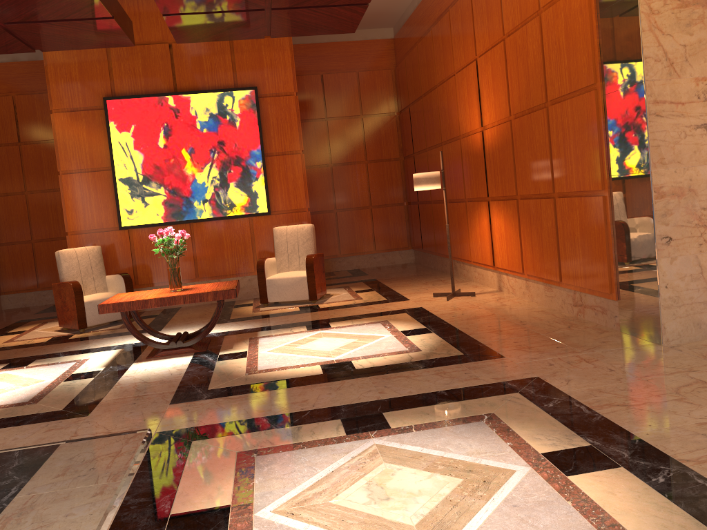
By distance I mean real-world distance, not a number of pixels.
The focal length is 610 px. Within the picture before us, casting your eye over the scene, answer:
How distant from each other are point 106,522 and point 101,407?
11.3 ft

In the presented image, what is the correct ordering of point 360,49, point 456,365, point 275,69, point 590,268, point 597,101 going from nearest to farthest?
point 456,365 → point 597,101 → point 590,268 → point 275,69 → point 360,49

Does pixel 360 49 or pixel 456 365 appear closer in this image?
pixel 456 365

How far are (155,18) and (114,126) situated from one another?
1527mm

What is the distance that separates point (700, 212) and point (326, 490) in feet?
10.5

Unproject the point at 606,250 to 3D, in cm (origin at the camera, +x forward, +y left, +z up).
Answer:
(467, -193, -7)

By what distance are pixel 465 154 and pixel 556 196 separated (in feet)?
7.61

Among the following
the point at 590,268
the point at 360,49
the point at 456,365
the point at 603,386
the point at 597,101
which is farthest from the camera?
the point at 360,49

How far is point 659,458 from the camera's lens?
2.54 metres

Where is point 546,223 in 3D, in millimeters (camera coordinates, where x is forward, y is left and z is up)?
(5620, -1773, 153)

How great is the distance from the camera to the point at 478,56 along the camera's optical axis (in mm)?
6892

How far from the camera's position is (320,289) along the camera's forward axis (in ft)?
25.1

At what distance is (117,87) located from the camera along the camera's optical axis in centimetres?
805

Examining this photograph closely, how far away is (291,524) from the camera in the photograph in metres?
2.31

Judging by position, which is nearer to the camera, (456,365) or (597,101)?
(456,365)

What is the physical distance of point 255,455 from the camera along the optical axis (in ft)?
9.84

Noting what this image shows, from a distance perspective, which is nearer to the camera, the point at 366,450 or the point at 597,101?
the point at 366,450

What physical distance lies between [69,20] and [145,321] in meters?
3.46

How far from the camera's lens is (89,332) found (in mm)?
7042

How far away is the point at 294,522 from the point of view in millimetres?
2317

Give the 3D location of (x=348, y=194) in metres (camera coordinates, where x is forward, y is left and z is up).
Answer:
(10.76, 0.09, 0.80)

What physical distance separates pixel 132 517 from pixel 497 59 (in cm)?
542

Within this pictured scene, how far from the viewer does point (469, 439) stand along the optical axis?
9.63 feet
